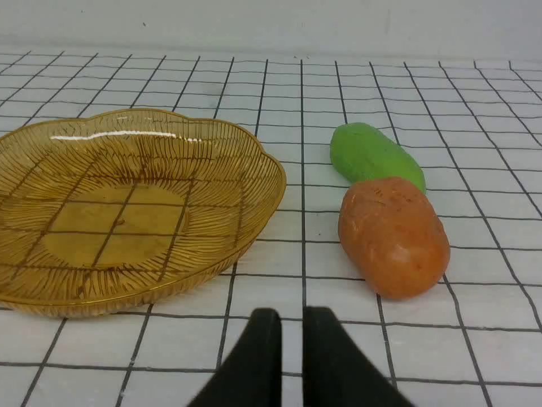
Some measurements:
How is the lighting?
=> Bright and fairly even
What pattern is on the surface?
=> It has a grid of dark lines on a white background.
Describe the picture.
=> A translucent amber dish sits on a white surface with a dark grid, to the left of a green object and an orange-brown one, with dark gripper fingers at the bottom edge.
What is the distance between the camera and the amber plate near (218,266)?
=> ~30.4 cm
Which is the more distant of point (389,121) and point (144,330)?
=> Point (389,121)
